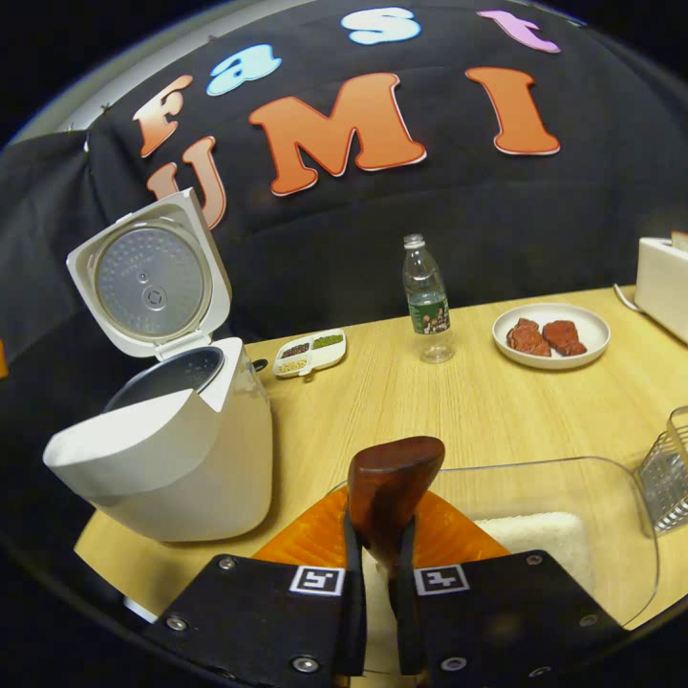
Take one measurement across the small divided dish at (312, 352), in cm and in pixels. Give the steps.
Real size ≈ 16.2 cm
Edge pixels: (272, 366), (346, 341)
Size in pixels = √((346 − 272)² + (366 − 341)²) = 78 px
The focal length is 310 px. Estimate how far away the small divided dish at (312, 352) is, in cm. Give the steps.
Depth = focal length × real size / size in pixels = 310 × 16.2 / 78 = 64.4 cm
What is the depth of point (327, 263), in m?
0.666
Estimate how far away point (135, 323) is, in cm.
35.3
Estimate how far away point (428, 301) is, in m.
0.437
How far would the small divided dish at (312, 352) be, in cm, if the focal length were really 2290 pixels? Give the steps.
Depth = focal length × real size / size in pixels = 2290 × 16.2 / 78 = 475.6 cm
